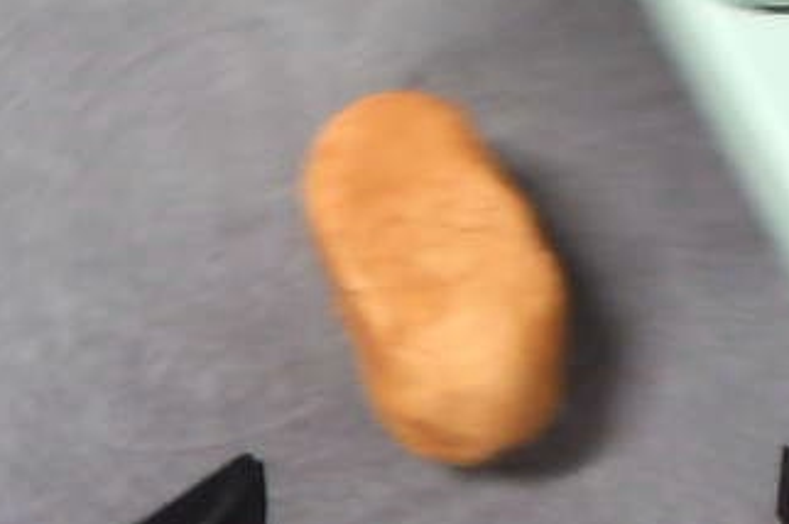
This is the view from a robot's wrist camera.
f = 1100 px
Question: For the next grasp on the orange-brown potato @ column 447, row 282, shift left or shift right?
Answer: The lateral correction needed for the orange-brown potato @ column 447, row 282 is to the left.

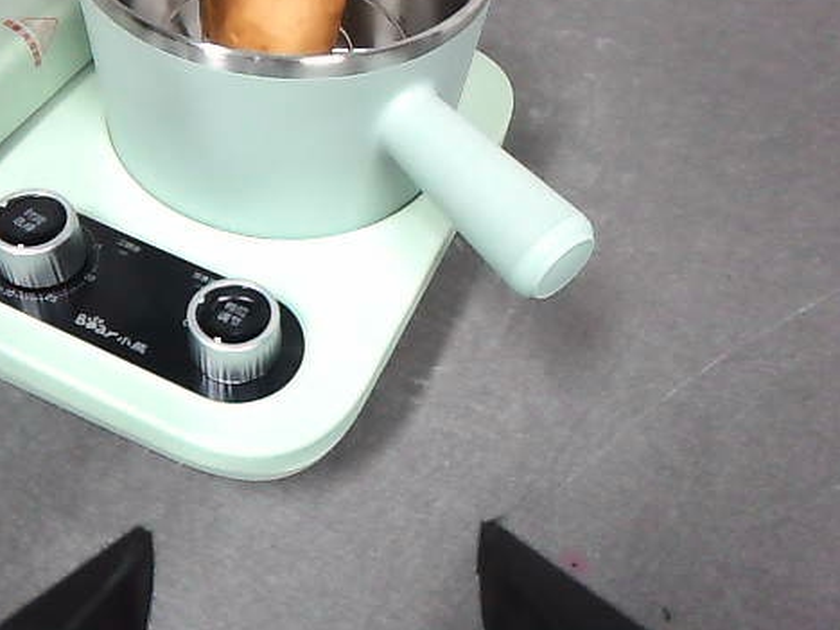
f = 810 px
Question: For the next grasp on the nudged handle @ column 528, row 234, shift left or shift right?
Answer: The lateral correction needed for the nudged handle @ column 528, row 234 is to the right.

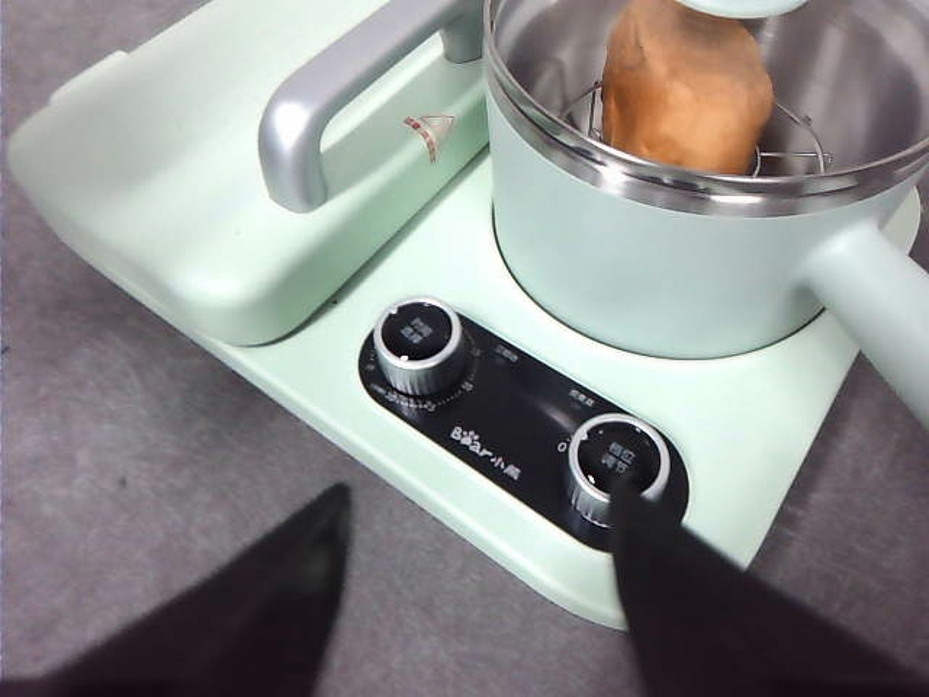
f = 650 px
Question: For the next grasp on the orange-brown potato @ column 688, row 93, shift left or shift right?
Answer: The lateral correction needed for the orange-brown potato @ column 688, row 93 is to the right.

